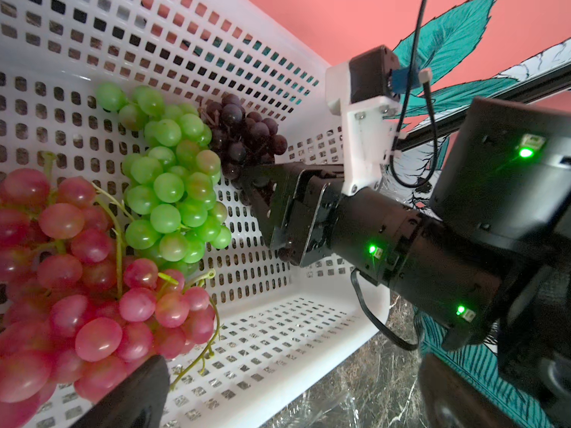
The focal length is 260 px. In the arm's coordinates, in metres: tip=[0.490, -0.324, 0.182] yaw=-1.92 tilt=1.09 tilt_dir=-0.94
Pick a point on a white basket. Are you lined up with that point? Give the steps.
White basket: at (24, 56)
Going straight down, the gripper lands at: (177, 350)
Error right in the picture ≈ -0.110 m
Error up in the picture ≈ 0.171 m
Picture right, in the arm's axes = (cos(yaw), sin(yaw)) = (cos(-1.92), sin(-1.92)) = (-0.342, -0.940)
Picture up, in the arm's axes = (-sin(yaw), cos(yaw)) = (0.940, -0.342)
Move = error right · picture right + error up · picture up = -0.110 · (-0.342, -0.940) + 0.171 · (0.940, -0.342) = (0.198, 0.045) m
New position = tip + move = (0.490, -0.324) + (0.198, 0.045) = (0.688, -0.279) m
Distance to move = √(0.198² + 0.045²) = 0.203 m
Lined up (within 0.02 m)? 0.203 ≥ 0.02, so no
